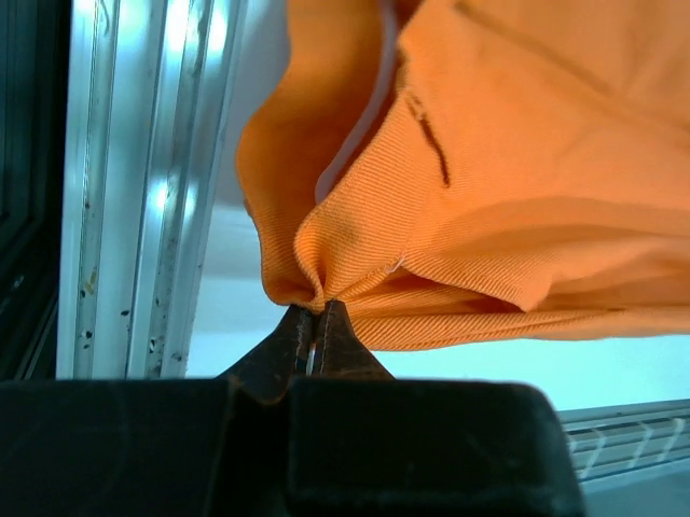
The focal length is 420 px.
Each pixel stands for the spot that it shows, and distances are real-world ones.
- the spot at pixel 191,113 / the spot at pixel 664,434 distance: 667 millimeters
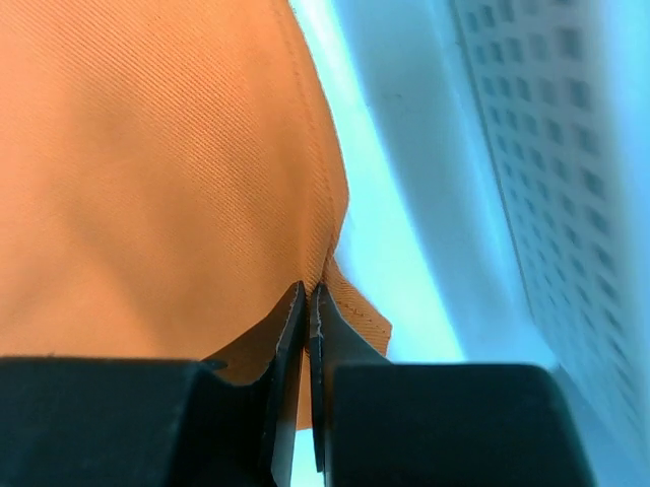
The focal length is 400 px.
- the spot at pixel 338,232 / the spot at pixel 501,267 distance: 91 millimeters
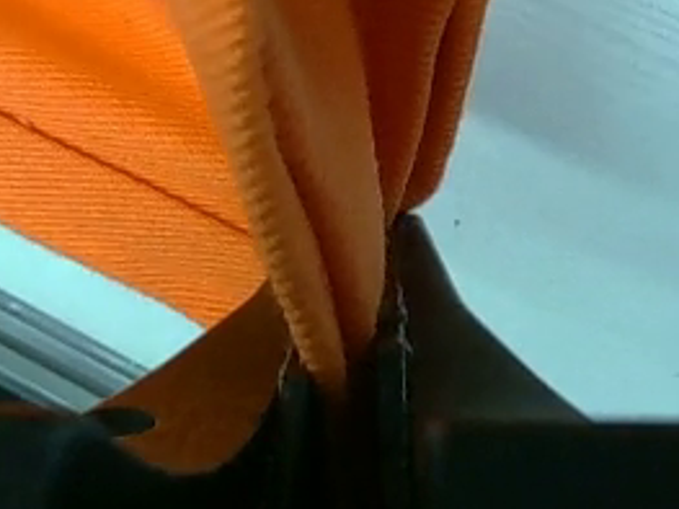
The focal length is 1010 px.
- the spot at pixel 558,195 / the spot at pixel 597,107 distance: 30 millimeters
